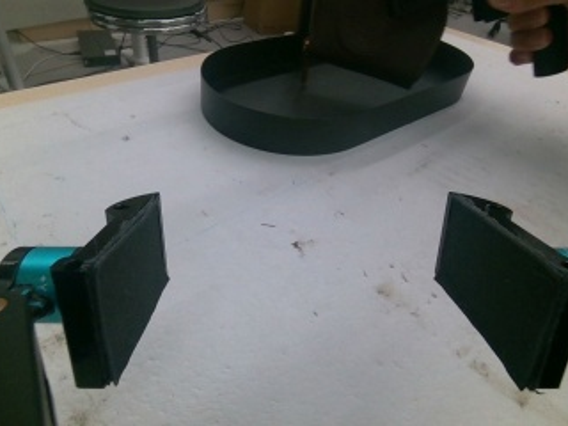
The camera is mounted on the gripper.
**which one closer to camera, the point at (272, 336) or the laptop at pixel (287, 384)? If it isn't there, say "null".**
null

**Where in the image do you see the tray, and how far from the camera (in centimeters)? If it isn't there, say "null".**
(274, 125), 26.7 cm

